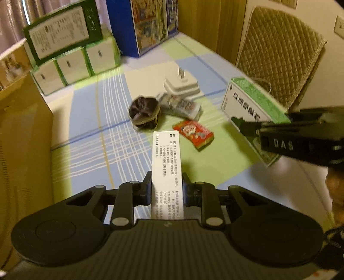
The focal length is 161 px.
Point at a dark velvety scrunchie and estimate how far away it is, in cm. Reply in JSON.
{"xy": [144, 112], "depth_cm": 25.5}
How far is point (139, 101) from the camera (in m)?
0.272
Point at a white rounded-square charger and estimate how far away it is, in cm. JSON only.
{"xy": [181, 85], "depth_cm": 30.9}
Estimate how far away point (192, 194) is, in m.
0.099
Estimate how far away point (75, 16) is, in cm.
25.8
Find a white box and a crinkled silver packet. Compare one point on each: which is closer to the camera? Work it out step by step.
White box: pixel (167, 170), depth: about 13.3 cm
Crinkled silver packet: pixel (183, 106), depth: about 28.3 cm
Compare the depths: 13.3 < 28.3
Closer: white box
